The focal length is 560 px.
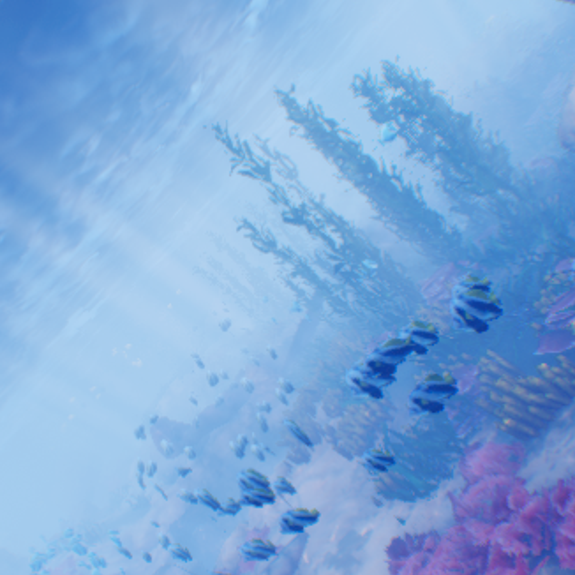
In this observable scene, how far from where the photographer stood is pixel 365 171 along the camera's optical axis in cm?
1554

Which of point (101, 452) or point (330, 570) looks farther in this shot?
point (101, 452)

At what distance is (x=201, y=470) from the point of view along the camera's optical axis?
26.4 meters

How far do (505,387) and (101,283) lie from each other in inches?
1463

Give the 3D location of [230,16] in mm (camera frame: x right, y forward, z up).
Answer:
(-2511, 23637, 10922)

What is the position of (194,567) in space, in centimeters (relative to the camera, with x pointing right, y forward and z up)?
(-367, 2125, -1103)

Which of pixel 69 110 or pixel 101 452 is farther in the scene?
pixel 101 452

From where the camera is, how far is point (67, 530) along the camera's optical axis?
60.3 feet

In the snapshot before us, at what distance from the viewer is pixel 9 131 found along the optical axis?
1460cm

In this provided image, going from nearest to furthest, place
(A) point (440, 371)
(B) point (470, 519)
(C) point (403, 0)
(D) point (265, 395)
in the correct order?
(B) point (470, 519) → (A) point (440, 371) → (D) point (265, 395) → (C) point (403, 0)

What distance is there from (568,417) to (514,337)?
303cm

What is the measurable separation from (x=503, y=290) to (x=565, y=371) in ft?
12.4

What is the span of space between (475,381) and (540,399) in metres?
2.21

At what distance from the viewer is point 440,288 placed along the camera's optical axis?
15132 mm

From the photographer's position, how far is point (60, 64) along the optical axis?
1456cm

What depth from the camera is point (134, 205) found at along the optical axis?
3325cm

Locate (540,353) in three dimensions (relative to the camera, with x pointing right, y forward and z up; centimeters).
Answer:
(419, 1056, -118)

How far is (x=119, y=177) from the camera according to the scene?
26337mm

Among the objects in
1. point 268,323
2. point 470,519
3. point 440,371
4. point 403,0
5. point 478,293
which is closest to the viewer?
point 478,293

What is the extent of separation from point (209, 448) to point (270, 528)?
40.0 ft

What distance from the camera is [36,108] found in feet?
49.2

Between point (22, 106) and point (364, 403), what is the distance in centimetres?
1214

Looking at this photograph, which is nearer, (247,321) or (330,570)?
(330,570)
